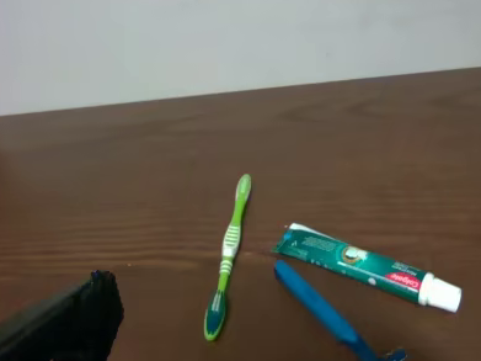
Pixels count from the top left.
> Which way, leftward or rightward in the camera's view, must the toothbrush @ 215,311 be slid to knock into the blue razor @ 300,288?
rightward
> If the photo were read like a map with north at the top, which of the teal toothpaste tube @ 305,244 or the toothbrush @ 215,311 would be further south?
the toothbrush
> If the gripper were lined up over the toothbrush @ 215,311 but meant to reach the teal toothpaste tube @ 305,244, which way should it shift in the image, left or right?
right
